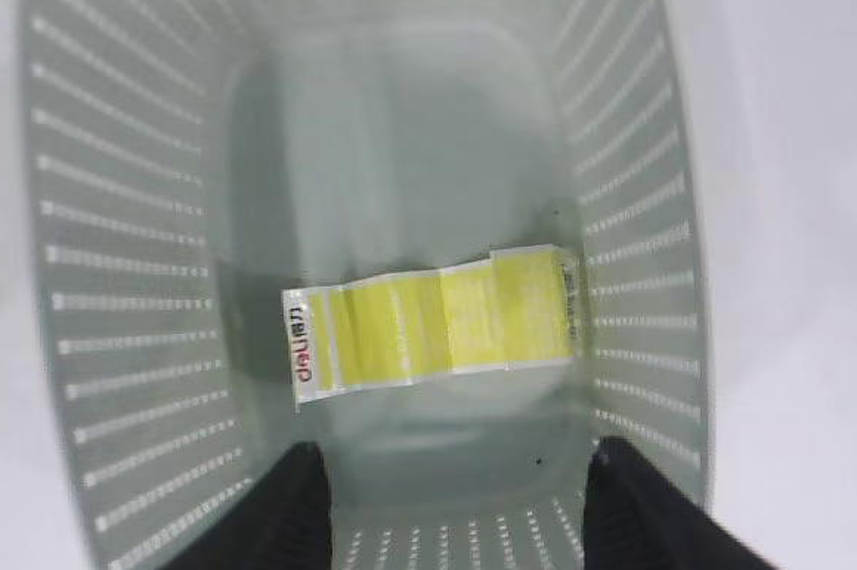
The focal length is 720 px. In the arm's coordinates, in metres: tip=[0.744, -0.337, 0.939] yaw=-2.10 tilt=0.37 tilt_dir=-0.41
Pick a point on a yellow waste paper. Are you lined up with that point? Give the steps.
Yellow waste paper: at (435, 331)
Going straight down, the gripper lands at: (462, 358)
Offset right in the image ≈ -0.009 m
Offset up in the image ≈ 0.010 m
Image right, in the arm's axes = (cos(yaw), sin(yaw)) = (cos(-2.10), sin(-2.10)) = (-0.505, -0.863)
Image up, in the arm's axes = (-sin(yaw), cos(yaw)) = (0.863, -0.505)
Move = offset right · image right + offset up · image up = -0.009 · (-0.505, -0.863) + 0.010 · (0.863, -0.505) = (0.013, 0.003) m
Target = tip + move = (0.744, -0.337) + (0.013, 0.003) = (0.757, -0.334) m
Length of the move = √(0.013² + 0.003²) = 0.013 m
Lined up (within 0.02 m)? 0.013 < 0.02, so yes
